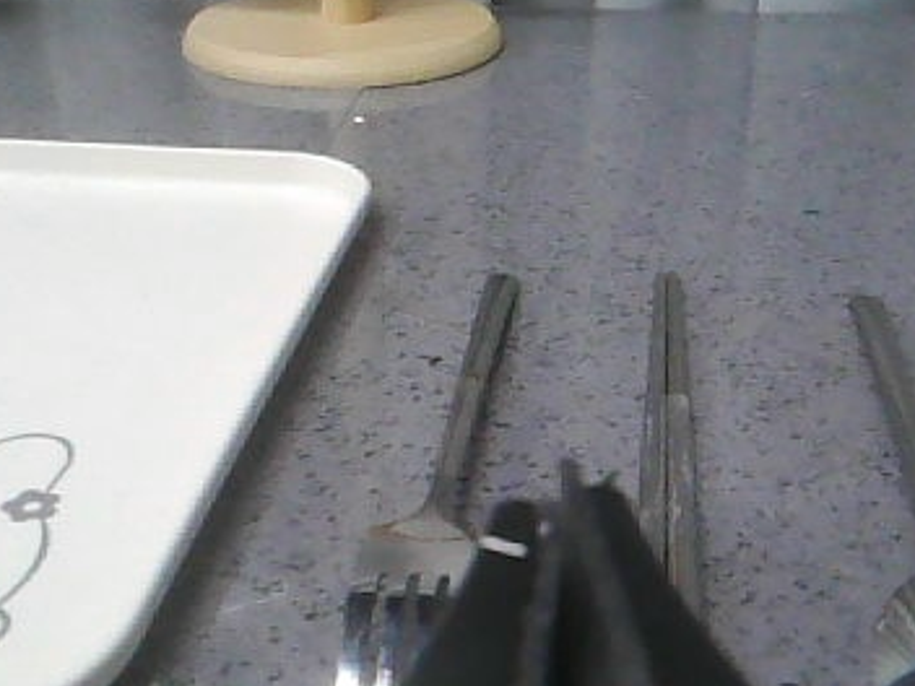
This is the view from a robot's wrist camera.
Q1. Find: distance between gripper tips and the tray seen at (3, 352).
A1. That's about 0.262m.

